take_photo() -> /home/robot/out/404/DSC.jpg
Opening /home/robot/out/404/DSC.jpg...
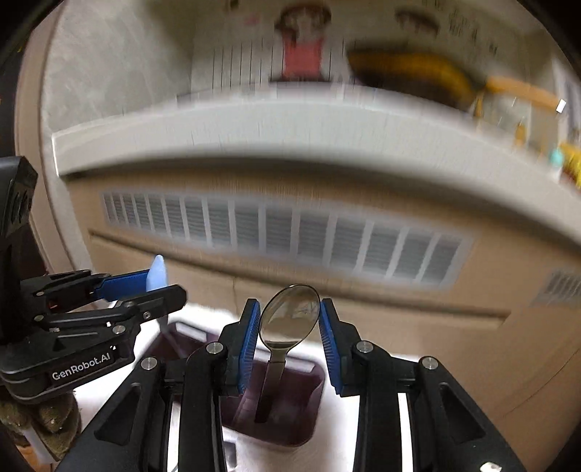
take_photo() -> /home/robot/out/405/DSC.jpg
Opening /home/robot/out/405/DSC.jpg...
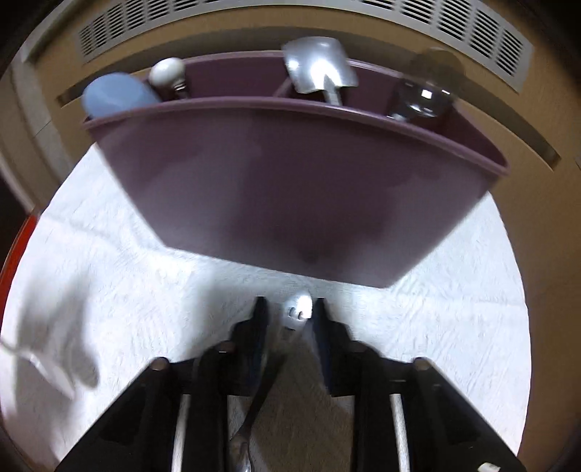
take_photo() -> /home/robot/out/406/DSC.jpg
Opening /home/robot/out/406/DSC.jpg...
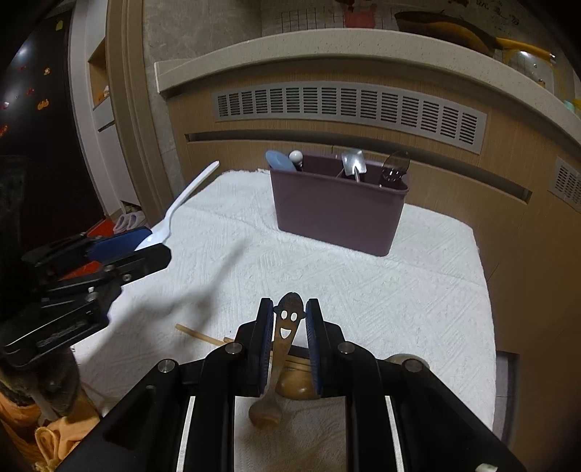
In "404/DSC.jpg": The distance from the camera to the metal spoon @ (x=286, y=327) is 11.3 cm.
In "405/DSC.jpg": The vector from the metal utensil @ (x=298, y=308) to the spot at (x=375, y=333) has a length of 4.8 cm.
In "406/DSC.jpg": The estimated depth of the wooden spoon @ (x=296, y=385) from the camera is 16.6 cm.
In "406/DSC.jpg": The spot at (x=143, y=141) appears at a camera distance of 47.0 cm.
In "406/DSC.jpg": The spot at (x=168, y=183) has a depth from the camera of 60.6 cm.
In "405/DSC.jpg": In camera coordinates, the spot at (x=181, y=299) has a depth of 12.1 cm.
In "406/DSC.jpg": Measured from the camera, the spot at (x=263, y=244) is 32.3 cm away.
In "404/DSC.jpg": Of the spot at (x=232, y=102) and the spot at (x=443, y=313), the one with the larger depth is the spot at (x=443, y=313).
